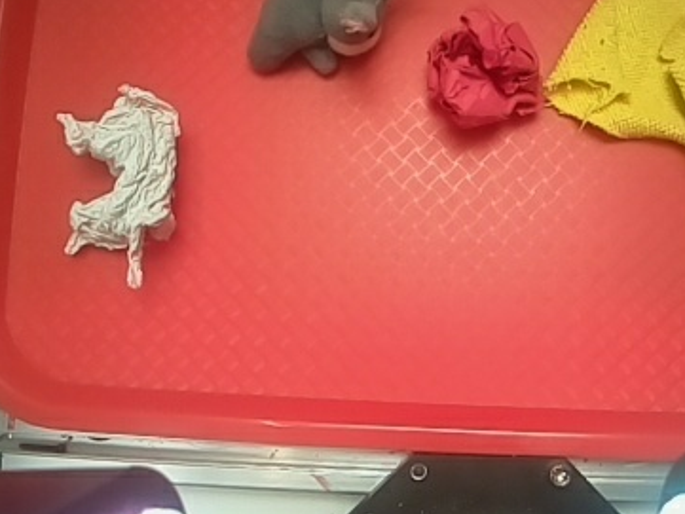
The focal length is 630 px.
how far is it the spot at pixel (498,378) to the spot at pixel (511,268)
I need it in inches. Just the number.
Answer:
2.0
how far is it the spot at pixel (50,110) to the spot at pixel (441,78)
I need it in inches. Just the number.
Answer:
7.5
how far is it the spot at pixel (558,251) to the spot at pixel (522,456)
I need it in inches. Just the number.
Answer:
3.7
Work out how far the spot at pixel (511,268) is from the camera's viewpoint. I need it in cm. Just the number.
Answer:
28.3
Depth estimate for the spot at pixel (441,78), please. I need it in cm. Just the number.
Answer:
27.0
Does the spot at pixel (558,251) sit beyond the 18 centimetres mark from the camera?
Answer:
yes
